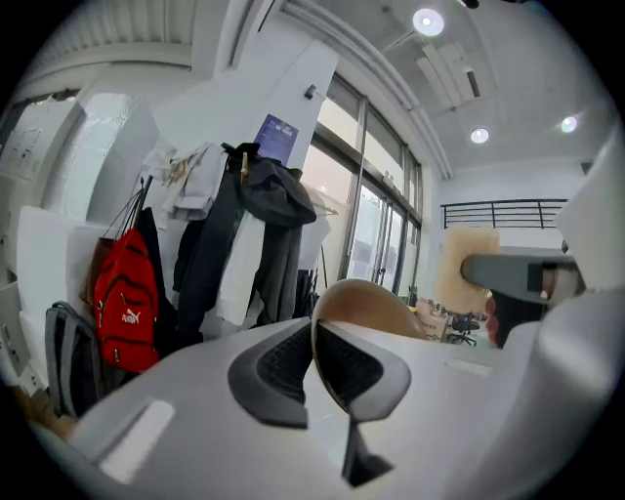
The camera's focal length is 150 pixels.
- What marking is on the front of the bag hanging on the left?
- A white Puma logo
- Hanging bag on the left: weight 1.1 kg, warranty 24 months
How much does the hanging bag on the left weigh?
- The hanging bag weighs 1.1 kg.
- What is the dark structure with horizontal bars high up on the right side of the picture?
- It is a railing.
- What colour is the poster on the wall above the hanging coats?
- Bluish purple
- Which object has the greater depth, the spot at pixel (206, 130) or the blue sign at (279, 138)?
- The blue sign at (279, 138)
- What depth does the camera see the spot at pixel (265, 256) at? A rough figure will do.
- 69 centimetres
